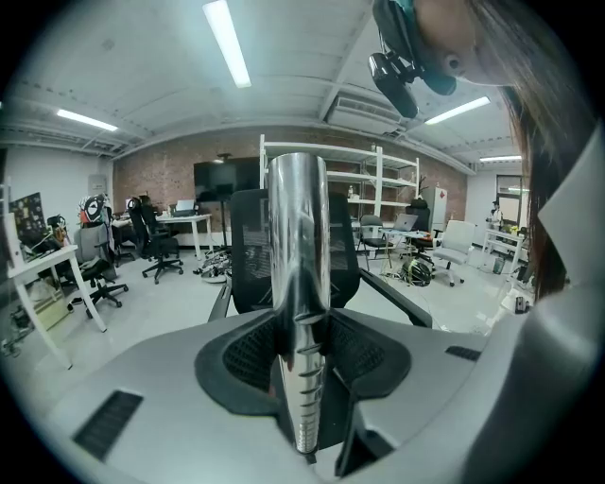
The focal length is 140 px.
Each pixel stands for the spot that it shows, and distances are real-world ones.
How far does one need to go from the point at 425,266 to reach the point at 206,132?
478.3 centimetres

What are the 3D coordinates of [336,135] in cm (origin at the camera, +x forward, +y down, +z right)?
(272.5, -232.1, 77.4)

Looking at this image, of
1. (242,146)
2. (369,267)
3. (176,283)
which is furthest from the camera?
(242,146)

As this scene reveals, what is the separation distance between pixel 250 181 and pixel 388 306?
2710 millimetres

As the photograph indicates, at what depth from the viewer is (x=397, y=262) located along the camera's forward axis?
2.346m

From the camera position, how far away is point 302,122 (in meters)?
2.507

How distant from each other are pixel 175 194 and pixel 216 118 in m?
1.871

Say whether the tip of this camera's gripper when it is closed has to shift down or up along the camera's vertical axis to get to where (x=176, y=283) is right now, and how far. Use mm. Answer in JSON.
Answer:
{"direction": "down", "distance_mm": 526}

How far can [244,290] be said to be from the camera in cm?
46.1

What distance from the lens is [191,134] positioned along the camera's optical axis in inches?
90.76

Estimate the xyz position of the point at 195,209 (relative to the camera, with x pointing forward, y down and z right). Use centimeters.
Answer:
(248.2, -62.3, -213.2)

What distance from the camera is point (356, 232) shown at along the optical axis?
9.922ft

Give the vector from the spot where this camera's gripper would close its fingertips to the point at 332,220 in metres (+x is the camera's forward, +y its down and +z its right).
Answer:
(0.478, -0.135, 0.122)

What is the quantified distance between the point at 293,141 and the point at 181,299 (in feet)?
10.835

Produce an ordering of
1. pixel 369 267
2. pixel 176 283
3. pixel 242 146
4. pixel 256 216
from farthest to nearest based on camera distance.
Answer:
pixel 242 146 > pixel 369 267 > pixel 176 283 > pixel 256 216

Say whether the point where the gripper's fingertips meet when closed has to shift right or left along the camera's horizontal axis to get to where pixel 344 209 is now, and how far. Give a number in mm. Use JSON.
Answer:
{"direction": "right", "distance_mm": 182}

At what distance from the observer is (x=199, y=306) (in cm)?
122.2

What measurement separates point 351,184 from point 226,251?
2852 mm

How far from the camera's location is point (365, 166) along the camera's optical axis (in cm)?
283.8

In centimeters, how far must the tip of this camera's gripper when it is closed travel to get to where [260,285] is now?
42.1

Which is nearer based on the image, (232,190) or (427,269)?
(427,269)

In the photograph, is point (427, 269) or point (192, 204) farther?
point (192, 204)

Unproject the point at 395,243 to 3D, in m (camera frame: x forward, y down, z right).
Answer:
(2.807, 0.070, 2.062)

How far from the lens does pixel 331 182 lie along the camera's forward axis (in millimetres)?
2913

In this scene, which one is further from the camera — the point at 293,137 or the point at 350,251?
the point at 293,137

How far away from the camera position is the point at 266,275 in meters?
0.500

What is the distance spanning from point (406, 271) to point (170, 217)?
13.319ft
